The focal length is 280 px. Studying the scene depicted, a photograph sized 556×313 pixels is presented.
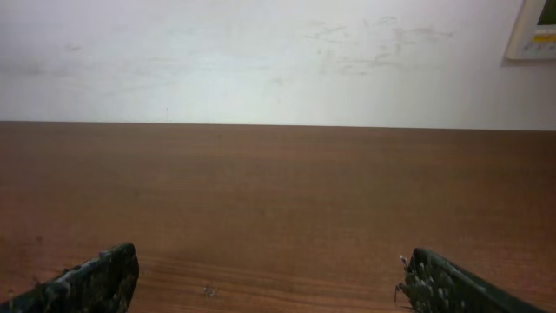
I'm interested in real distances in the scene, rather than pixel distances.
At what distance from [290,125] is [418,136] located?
26.3cm

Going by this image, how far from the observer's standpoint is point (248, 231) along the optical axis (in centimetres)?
34.8

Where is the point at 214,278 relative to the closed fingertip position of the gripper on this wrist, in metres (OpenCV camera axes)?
(-0.063, 0.092, 0.196)

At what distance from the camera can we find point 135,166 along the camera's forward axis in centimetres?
49.9

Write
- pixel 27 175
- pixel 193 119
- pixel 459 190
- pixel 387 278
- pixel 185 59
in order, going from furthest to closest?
pixel 193 119 → pixel 185 59 → pixel 27 175 → pixel 459 190 → pixel 387 278

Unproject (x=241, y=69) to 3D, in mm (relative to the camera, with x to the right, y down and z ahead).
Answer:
(-70, -181, 589)

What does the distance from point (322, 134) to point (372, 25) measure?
0.223 metres

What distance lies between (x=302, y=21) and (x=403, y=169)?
1.071 feet

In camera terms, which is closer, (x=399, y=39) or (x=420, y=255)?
(x=420, y=255)

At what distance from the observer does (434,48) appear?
1.713 ft

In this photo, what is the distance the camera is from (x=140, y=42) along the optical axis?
1.932 ft

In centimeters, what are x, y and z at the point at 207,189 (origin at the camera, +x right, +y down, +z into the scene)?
(-10.5, 5.1, 43.2)

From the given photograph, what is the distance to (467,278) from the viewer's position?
0.070 meters

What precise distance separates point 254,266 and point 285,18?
44.4cm

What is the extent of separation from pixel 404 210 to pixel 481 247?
0.090 meters

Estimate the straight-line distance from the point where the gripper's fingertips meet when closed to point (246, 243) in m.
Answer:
0.248

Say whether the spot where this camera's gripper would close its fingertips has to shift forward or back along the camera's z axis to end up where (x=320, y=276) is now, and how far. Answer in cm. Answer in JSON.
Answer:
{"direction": "forward", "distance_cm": 19.3}

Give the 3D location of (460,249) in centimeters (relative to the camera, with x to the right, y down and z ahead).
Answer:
(20.5, 10.5, 31.0)

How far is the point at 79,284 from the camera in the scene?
0.220 ft

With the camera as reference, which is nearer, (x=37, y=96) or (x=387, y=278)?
(x=387, y=278)

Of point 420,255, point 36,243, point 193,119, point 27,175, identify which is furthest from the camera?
point 193,119

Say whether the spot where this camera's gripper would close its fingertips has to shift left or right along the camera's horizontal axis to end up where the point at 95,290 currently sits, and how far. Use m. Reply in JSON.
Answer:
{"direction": "left", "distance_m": 0.047}

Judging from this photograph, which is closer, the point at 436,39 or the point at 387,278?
the point at 387,278

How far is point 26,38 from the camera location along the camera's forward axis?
0.617 metres

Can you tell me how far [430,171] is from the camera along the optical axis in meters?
0.451

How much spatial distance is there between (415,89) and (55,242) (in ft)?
2.102

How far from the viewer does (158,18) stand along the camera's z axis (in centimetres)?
56.2
